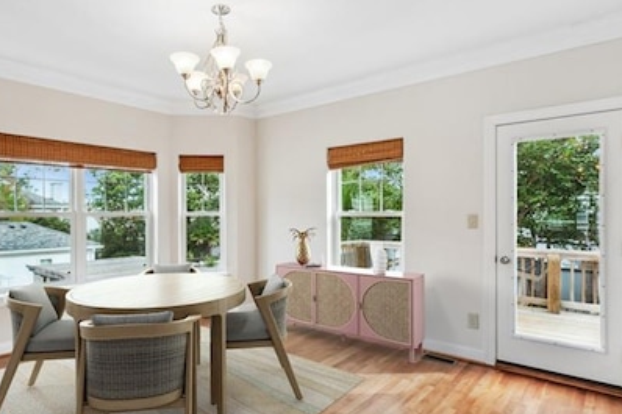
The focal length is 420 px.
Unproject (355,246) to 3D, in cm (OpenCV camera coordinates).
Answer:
(43, 41, 435)

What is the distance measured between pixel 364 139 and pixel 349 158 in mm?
237

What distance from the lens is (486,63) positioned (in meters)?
3.55

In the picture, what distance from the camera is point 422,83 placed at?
3862mm

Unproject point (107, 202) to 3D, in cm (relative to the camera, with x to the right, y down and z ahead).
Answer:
(-215, -5, 412)

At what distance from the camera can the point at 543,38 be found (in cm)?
329

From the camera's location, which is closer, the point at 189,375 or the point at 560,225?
the point at 189,375

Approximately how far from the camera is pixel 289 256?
185 inches

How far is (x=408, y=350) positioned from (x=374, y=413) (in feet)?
3.99

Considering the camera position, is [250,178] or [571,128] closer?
[571,128]

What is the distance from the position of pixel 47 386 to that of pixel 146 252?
74.1 inches

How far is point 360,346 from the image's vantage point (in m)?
3.91

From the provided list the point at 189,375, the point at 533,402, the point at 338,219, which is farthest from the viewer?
the point at 338,219

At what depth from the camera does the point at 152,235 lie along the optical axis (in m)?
4.45

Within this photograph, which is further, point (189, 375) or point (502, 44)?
point (502, 44)

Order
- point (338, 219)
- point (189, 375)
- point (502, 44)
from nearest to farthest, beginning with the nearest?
1. point (189, 375)
2. point (502, 44)
3. point (338, 219)

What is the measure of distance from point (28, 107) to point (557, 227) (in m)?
4.41

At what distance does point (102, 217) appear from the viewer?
4.07 m

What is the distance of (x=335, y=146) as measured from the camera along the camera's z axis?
440cm

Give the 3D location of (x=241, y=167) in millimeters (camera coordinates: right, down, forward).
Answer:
(-836, -447, 4788)

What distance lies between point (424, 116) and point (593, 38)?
4.00 ft

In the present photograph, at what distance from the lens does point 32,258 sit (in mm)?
3563

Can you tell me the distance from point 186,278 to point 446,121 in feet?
8.32
